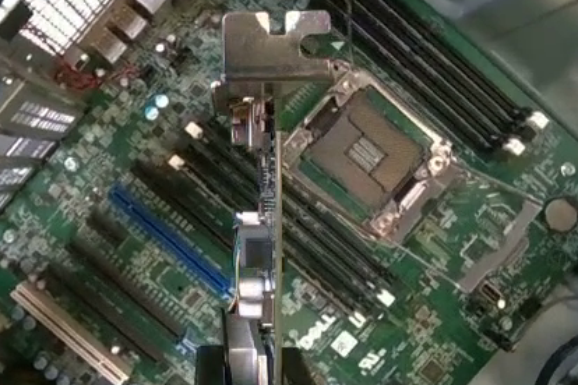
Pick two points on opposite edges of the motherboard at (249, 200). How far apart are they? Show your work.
True size ≈ 28.8 cm
Edge pixels: (103, 80), (469, 380)
Size in the image = √((469 - 103)² + (380 - 80)²) = 473 px
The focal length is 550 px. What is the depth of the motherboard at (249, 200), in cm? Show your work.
Distance = focal length · true size / size in the image = 550 · 28.8 / 473 = 33.5 cm
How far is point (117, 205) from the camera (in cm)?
32.6
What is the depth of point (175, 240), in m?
0.325
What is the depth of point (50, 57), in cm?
27.8
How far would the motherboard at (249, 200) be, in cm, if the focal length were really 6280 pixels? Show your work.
Distance = focal length · true size / size in the image = 6280 · 28.8 / 473 = 382.4 cm
